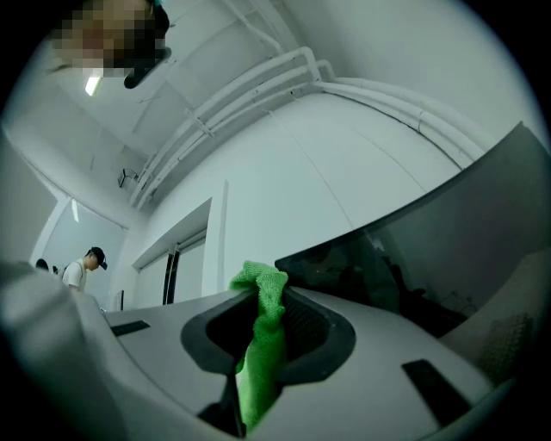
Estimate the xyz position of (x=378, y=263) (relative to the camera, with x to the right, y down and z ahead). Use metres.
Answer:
(0.077, 0.030, 0.077)

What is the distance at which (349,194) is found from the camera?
0.37 metres

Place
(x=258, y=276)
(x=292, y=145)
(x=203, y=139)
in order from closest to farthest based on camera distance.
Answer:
(x=258, y=276)
(x=292, y=145)
(x=203, y=139)

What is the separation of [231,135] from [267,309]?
5.884ft

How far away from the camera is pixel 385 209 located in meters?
0.30

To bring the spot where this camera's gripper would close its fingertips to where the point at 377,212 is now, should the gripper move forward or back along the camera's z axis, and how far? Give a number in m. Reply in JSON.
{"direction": "forward", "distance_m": 0.200}

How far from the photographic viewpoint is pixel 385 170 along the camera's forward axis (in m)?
0.34

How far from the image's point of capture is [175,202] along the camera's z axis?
125.3cm

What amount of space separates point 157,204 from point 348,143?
295.6cm

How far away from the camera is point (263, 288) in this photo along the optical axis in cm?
9.6

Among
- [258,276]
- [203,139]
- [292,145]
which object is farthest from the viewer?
[203,139]

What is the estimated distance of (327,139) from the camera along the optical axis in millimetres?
539

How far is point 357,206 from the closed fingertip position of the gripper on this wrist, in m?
0.36

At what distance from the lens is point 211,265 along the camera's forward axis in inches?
18.85

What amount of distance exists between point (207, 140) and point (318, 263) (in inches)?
74.48

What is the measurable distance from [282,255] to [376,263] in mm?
322

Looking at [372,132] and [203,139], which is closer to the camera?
[372,132]

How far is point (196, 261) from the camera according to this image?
0.88 metres

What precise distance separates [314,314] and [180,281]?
47.49 inches

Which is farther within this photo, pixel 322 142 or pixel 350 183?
pixel 322 142

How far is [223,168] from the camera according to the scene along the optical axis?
37.29 inches

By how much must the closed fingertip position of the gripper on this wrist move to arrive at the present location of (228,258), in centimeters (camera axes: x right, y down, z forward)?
(-16.5, 9.1, 38.1)

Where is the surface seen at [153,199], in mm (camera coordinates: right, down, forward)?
(-2367, -457, 2049)

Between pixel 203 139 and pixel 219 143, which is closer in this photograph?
pixel 203 139

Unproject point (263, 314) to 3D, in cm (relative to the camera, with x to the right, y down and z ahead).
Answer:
(-0.7, 7.5, 9.2)

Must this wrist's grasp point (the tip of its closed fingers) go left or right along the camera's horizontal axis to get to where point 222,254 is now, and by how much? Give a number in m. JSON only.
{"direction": "left", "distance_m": 0.196}

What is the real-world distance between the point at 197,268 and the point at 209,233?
0.46m
